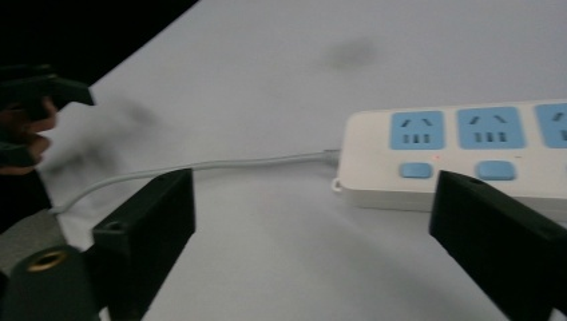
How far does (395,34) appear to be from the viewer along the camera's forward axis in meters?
0.308

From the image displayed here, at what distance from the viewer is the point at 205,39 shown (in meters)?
0.469

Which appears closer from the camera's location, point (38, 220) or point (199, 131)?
point (199, 131)

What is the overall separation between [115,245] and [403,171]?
0.547ft

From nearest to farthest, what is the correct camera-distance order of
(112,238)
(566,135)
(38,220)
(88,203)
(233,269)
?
(112,238), (566,135), (233,269), (88,203), (38,220)

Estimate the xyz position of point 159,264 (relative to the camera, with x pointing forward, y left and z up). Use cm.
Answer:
(7.3, 3.1, -2.6)

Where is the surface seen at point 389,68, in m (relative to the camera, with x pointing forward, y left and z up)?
(0.282, -0.104, 0.089)

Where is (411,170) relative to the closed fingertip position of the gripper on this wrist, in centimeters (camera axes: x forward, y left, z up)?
(7.1, -7.2, 0.0)

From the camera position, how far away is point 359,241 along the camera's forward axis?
0.198 metres

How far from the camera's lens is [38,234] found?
1.298 metres

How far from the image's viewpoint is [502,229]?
7.1 cm

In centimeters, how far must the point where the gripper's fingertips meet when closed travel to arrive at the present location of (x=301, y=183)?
13.0

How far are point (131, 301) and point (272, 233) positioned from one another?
0.166 metres

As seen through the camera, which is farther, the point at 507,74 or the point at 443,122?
the point at 507,74

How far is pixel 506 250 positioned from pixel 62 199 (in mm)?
430

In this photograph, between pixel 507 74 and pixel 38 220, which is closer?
pixel 507 74

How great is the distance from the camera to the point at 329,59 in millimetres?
324

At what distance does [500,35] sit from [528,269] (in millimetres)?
272

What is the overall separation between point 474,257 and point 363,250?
0.388 feet

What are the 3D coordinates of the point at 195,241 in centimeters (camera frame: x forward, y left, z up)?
(24.7, 7.4, -6.9)

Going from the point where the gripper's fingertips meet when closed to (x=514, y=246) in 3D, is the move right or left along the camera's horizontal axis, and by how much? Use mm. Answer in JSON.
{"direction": "right", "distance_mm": 45}

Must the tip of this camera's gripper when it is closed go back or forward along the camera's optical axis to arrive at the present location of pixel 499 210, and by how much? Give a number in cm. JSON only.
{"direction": "back", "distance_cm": 4.1}

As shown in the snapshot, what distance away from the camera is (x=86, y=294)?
1.95 inches

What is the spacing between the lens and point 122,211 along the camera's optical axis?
0.225ft

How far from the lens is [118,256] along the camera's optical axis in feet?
0.202

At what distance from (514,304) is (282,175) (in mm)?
194

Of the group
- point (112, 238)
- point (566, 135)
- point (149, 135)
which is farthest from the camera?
point (149, 135)
